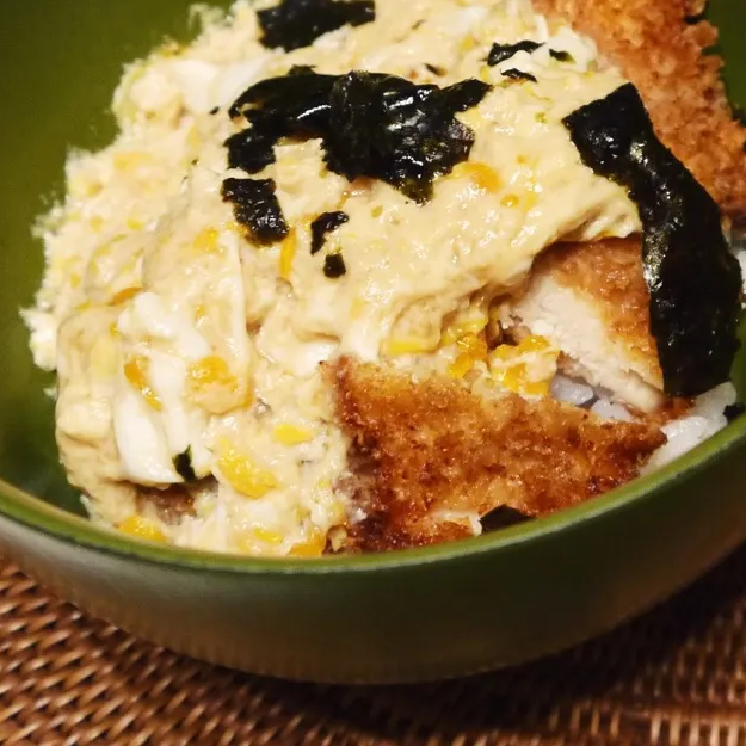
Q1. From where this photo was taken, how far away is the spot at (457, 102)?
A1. Roughly 29.9 centimeters

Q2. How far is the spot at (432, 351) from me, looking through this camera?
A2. Roughly 28.8 centimeters

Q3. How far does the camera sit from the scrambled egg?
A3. Roughly 29.2 centimeters

